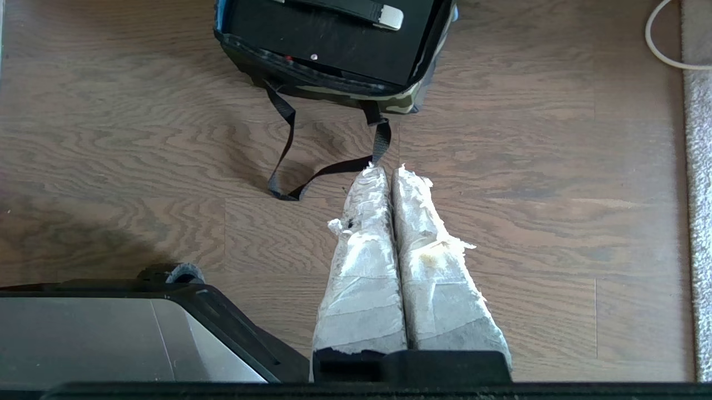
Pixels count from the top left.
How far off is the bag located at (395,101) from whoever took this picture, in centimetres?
48.4 centimetres
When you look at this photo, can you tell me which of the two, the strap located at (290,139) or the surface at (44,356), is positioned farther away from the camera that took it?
the strap located at (290,139)
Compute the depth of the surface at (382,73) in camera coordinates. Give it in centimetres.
46.0 centimetres
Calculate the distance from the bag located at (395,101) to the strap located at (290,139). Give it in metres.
0.176 metres
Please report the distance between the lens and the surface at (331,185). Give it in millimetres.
598 millimetres
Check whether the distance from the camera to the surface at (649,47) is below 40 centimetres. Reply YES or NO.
NO
